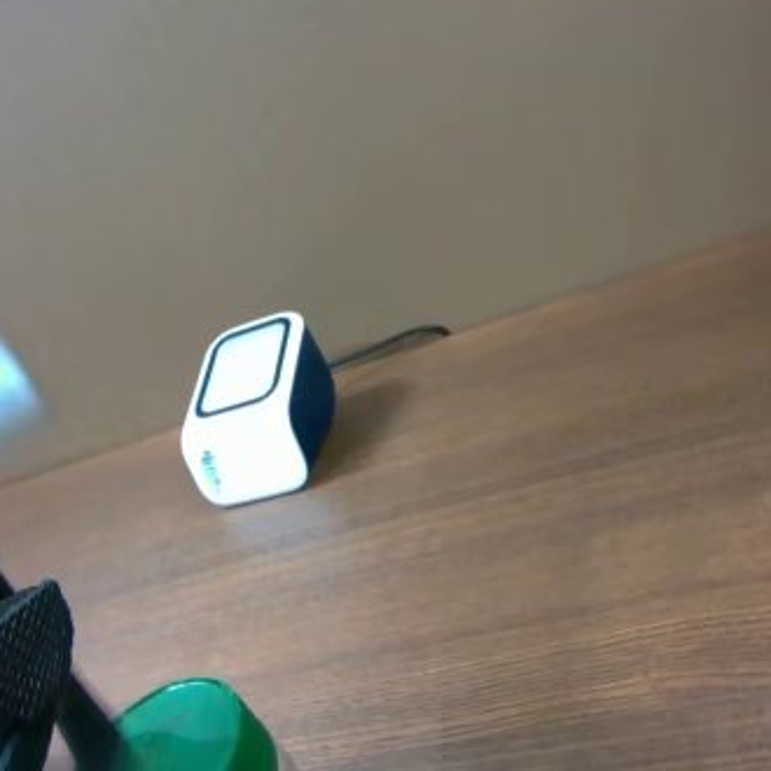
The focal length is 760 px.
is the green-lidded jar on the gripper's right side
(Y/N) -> N.
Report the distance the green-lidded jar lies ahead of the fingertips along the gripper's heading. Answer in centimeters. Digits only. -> 9.4
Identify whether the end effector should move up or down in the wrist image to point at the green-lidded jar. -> down
